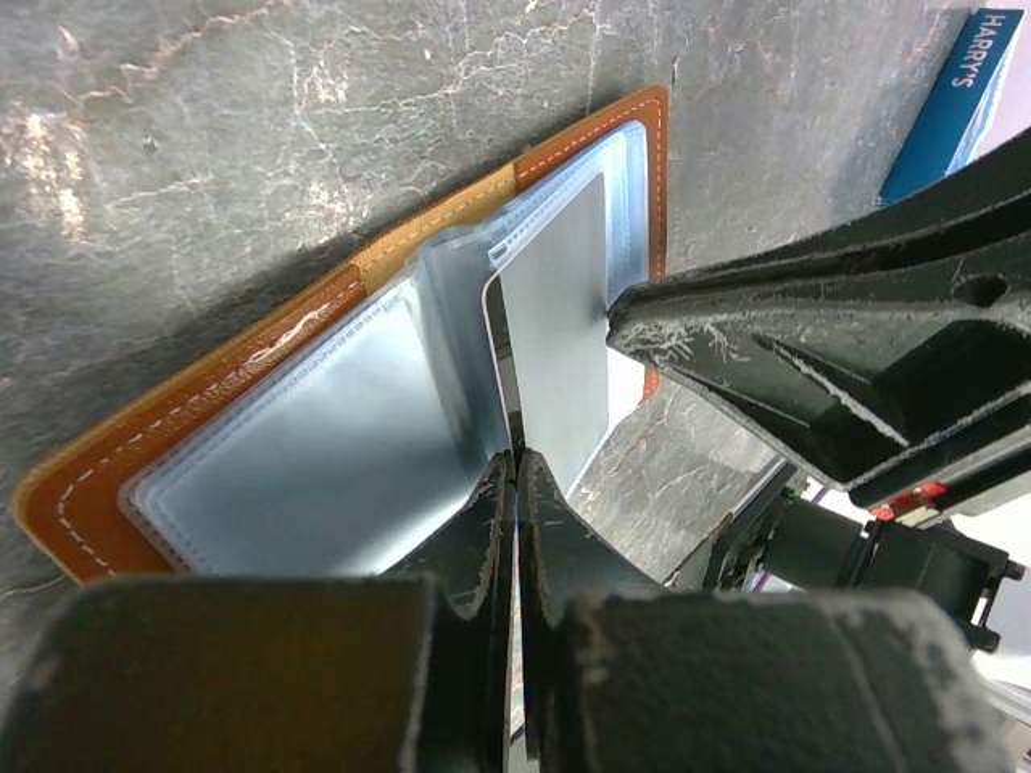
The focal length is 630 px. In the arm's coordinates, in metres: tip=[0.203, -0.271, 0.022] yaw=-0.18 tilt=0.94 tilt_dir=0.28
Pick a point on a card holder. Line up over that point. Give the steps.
Card holder: pixel (66, 500)
Where the gripper would land: (466, 447)
Gap right in the image ≈ -0.080 m
Gap up in the image ≈ 0.037 m, after correcting for the viewing angle (in raw pixels, the point is below the landing spot)
Image right, in the arm's axes = (cos(yaw), sin(yaw)) = (cos(-0.18), sin(-0.18)) = (0.984, -0.179)
Image up, in the arm's axes = (-sin(yaw), cos(yaw)) = (0.179, 0.984)
Move = gap right × image right + gap up × image up = -0.080 × (0.984, -0.179) + 0.037 × (0.179, 0.984) = (-0.072, 0.051) m
Target = tip + move = (0.203, -0.271) + (-0.072, 0.051) = (0.131, -0.220) m
Length of the move = √((-0.072)² + 0.051²) = 0.088 m
Already lined up (within 0.02 m)? 0.088 ≥ 0.02, so no
